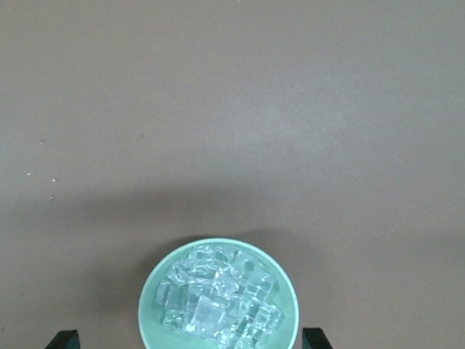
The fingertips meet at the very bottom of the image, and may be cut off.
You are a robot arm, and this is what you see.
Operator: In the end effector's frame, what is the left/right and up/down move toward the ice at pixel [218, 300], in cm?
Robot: right by 1.5; down by 5.7
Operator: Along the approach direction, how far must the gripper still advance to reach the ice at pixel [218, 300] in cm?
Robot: 18.5
